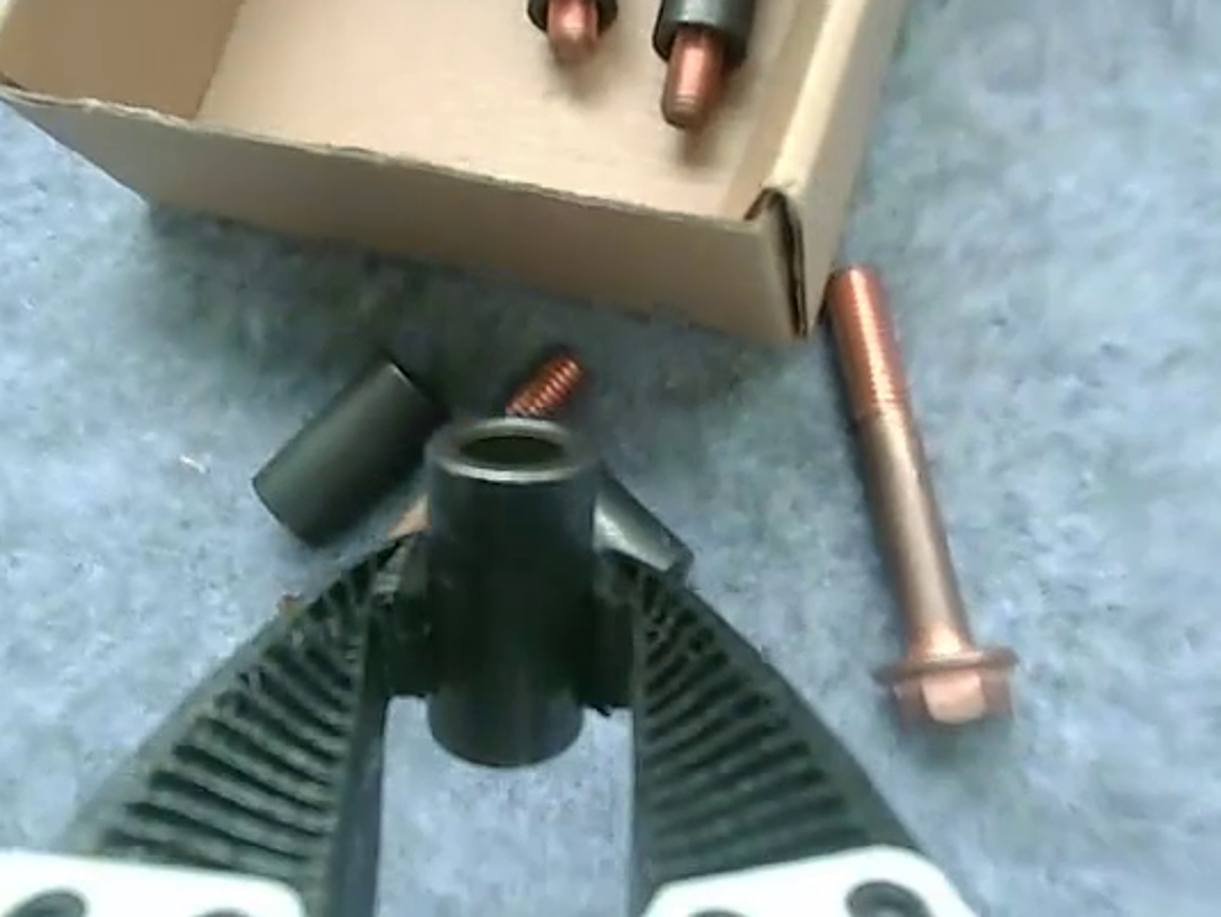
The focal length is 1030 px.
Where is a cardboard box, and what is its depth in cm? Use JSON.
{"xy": [264, 17], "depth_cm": 23.8}
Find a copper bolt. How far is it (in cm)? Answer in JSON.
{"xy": [945, 680], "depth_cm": 14.9}
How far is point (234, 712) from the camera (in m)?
0.092
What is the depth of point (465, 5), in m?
0.223
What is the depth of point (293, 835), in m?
0.080
